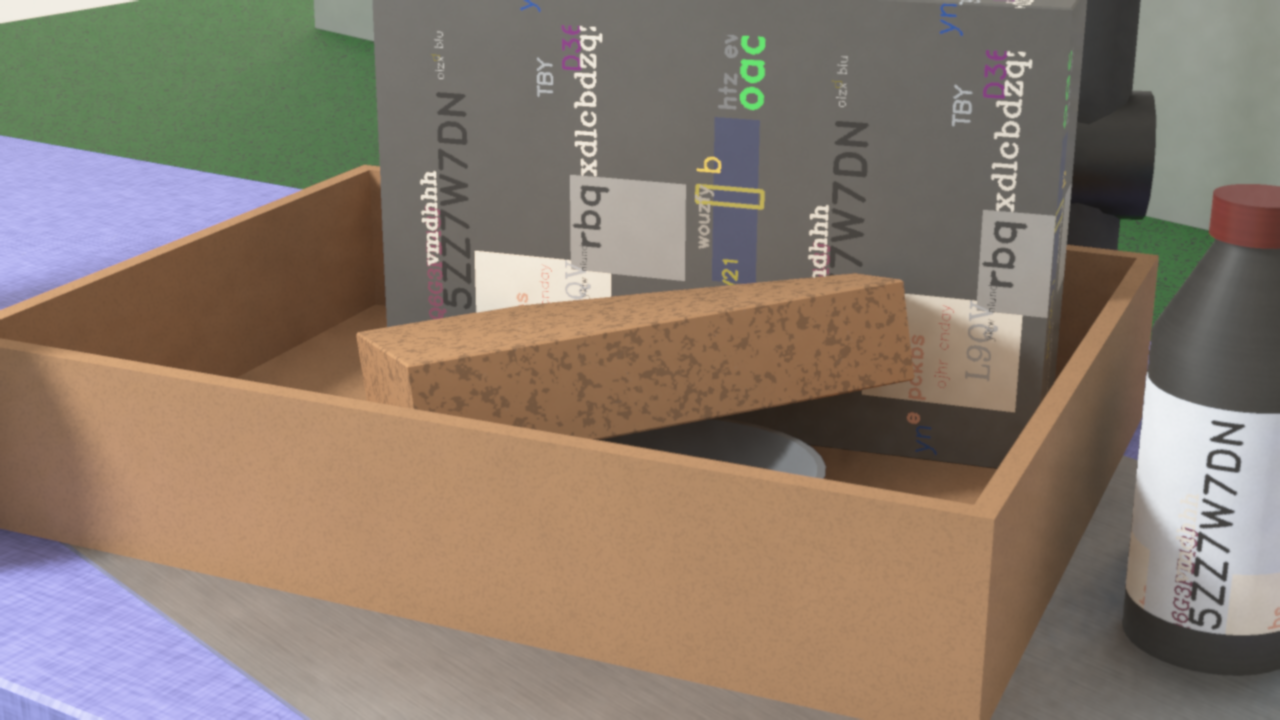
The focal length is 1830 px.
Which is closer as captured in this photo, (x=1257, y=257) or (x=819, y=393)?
(x=1257, y=257)

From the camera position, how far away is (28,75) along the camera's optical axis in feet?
16.360

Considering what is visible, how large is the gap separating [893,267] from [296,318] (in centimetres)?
31.0

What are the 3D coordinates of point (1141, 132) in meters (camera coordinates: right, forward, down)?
(0.227, 0.828, -0.103)

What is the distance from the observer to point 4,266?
1.036 metres

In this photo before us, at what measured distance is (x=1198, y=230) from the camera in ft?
11.597

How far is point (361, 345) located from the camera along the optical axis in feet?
2.517

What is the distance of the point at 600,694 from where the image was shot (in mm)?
584

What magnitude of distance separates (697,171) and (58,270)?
0.449 meters

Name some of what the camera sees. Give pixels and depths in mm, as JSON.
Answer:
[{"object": "box", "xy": [646, 355], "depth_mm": 674}]

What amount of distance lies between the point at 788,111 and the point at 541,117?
10.6 cm

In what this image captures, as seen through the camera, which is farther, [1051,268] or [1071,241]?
[1071,241]

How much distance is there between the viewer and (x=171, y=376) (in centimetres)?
64.2

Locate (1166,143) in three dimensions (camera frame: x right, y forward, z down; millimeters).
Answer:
(1026, 3565, -422)

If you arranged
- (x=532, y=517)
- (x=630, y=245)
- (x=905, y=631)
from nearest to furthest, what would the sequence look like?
(x=905, y=631) → (x=532, y=517) → (x=630, y=245)

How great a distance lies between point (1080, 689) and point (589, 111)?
1.031ft

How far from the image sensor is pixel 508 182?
2.558ft

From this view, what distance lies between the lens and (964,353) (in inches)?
29.08
